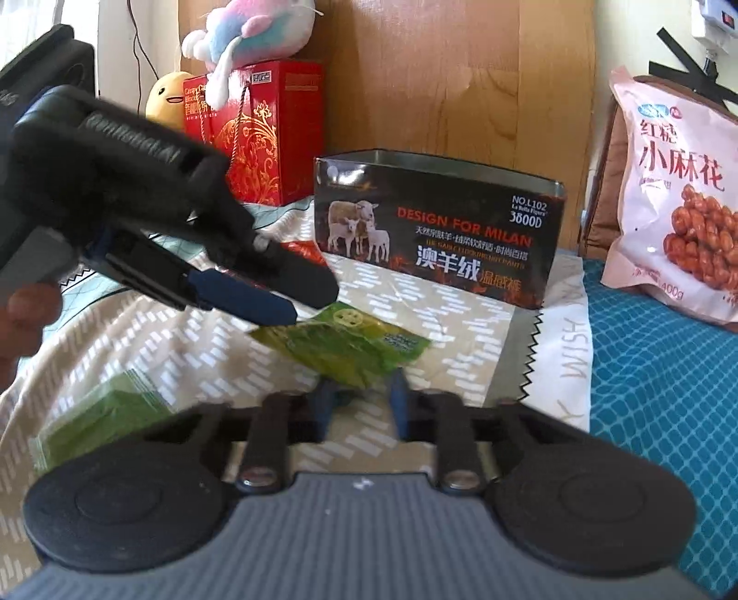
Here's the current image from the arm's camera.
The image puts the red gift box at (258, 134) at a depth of 39.3 cm.
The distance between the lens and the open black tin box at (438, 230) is 24.0 cm.
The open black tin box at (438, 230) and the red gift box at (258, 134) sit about 28.9 cm from each other.
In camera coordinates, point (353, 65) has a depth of 39.1 cm.
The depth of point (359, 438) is 14.1 cm.
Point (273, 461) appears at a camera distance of 6.2 cm.
